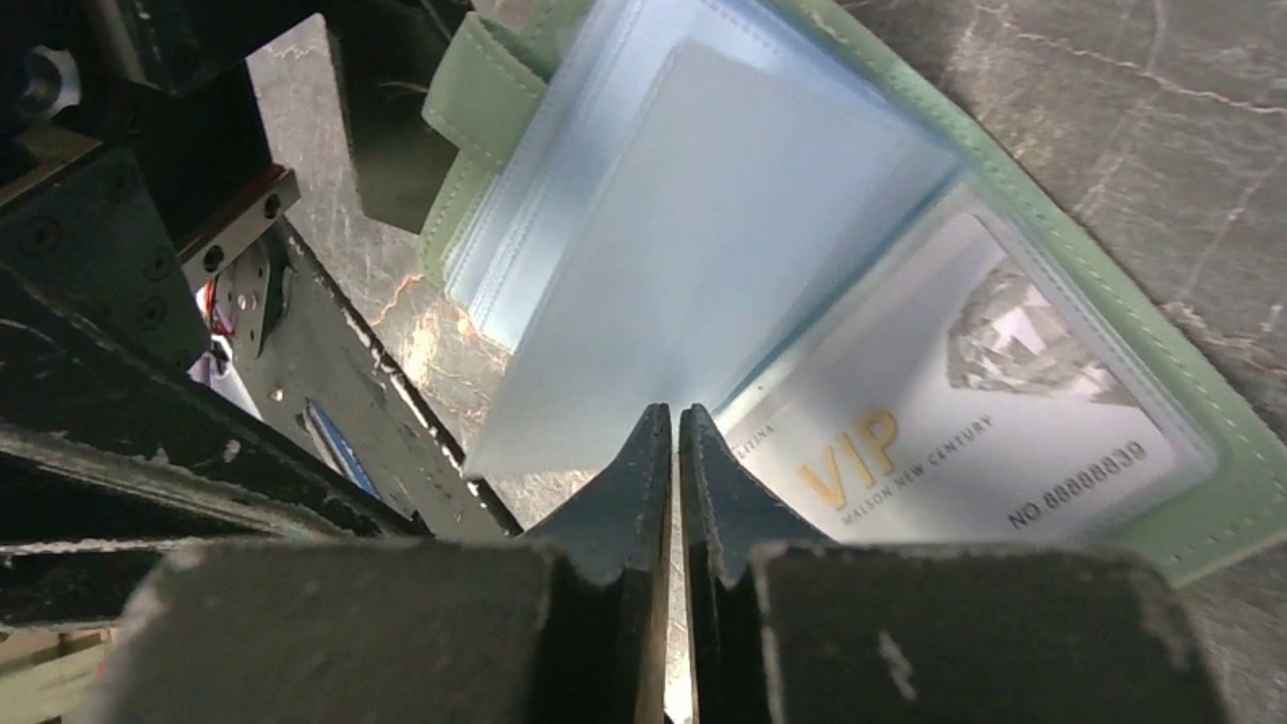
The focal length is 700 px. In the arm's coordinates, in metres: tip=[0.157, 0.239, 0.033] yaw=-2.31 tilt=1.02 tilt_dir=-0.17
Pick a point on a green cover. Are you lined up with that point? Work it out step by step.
Green cover: at (1256, 505)
Where the gripper would land, going straight down: (675, 417)
Error right in the image ~ 0.096 m
Error up in the image ~ -0.006 m
Image right, in the arm's axes = (cos(yaw), sin(yaw)) = (cos(-2.31), sin(-2.31)) = (-0.674, -0.739)
Image up, in the arm's axes = (-sin(yaw), cos(yaw)) = (0.739, -0.674)
Move = error right * image right + error up * image up = 0.096 * (-0.674, -0.739) + (-0.006) * (0.739, -0.674) = (-0.069, -0.067) m
New position = tip + move = (0.157, 0.239) + (-0.069, -0.067) = (0.088, 0.172) m
Length of the move = sqrt((-0.069)**2 + (-0.067)**2) = 0.096 m
Lined up (within 0.02 m)? 0.096 >= 0.02, so no
